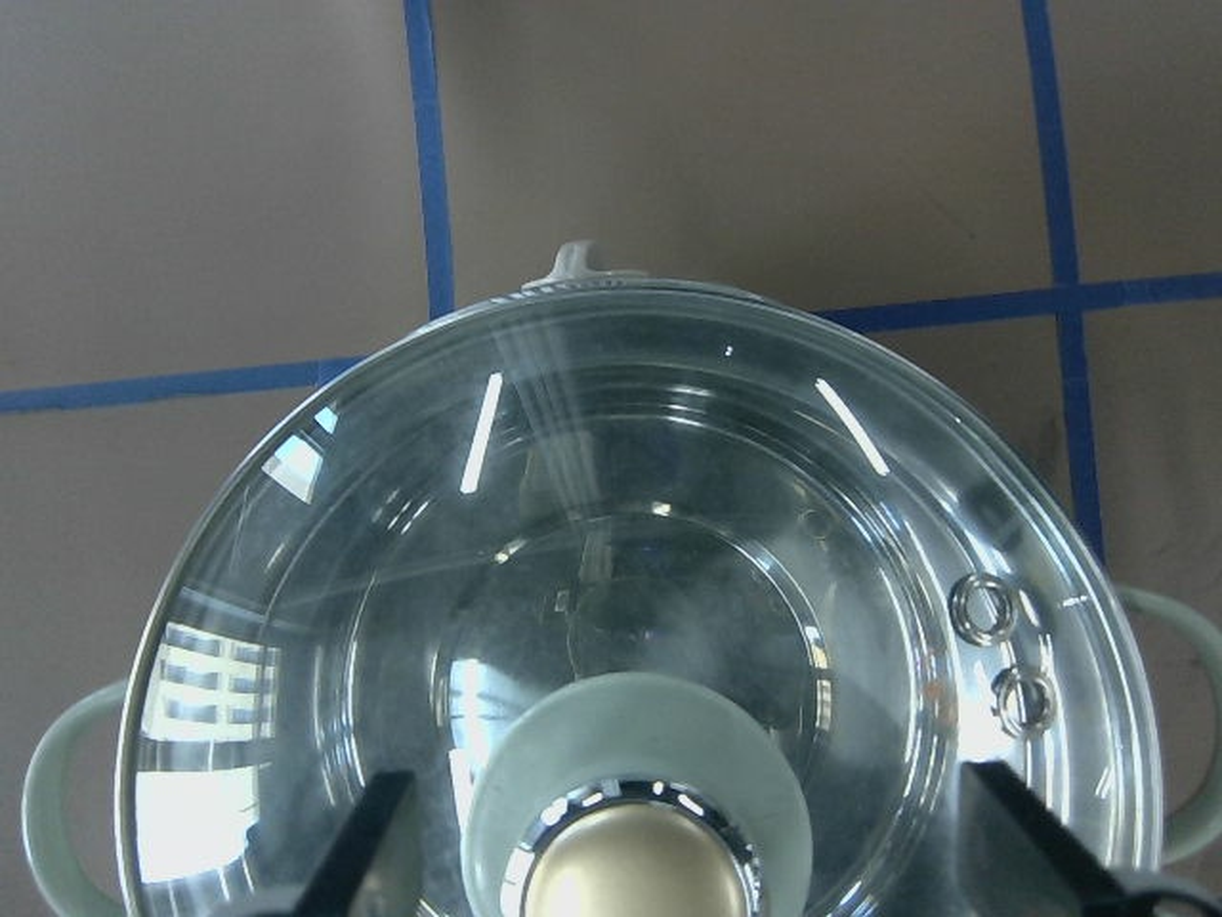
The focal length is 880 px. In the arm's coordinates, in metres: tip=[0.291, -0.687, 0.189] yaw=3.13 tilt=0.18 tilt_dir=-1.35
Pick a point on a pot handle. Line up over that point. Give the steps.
Pot handle: pixel (65, 887)
Where the gripper would land: (682, 784)
Offset right in the picture ~ -0.157 m
Offset up in the picture ~ -0.043 m
Picture right, in the arm's axes = (cos(yaw), sin(yaw)) = (cos(3.13), sin(3.13)) = (-1.000, 0.012)
Picture up, in the arm's axes = (-sin(yaw), cos(yaw)) = (-0.012, -1.000)
Move = offset right * picture right + offset up * picture up = -0.157 * (-1.000, 0.012) + (-0.043) * (-0.012, -1.000) = (0.158, 0.041) m
Target = tip + move = (0.291, -0.687) + (0.158, 0.041) = (0.449, -0.646) m
Length of the move = sqrt(0.158**2 + 0.041**2) = 0.163 m
Lined up to begin with (within 0.02 m)? 0.163 >= 0.02, so no
